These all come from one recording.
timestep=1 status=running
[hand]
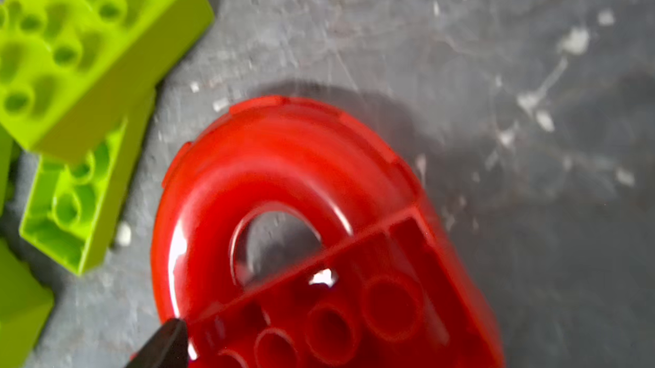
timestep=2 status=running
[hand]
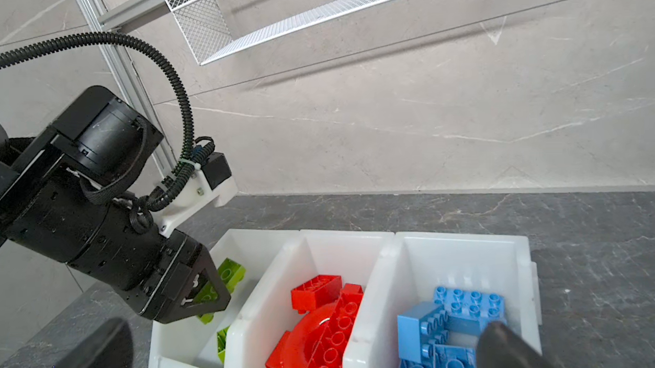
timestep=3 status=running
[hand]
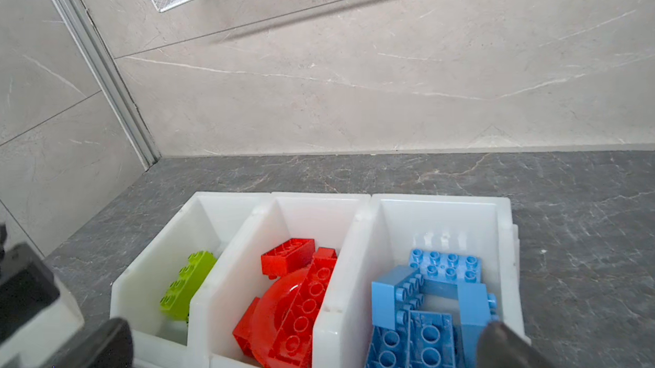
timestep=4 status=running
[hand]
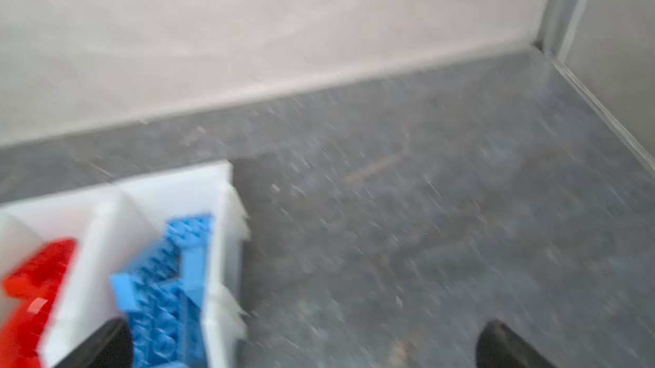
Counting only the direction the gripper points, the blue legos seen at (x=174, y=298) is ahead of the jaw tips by 14.4 centimeters.
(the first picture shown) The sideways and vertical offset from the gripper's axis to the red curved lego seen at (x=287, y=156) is 0.3 centimeters left and 4.4 centimeters up.
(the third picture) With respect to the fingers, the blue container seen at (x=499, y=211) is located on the right.
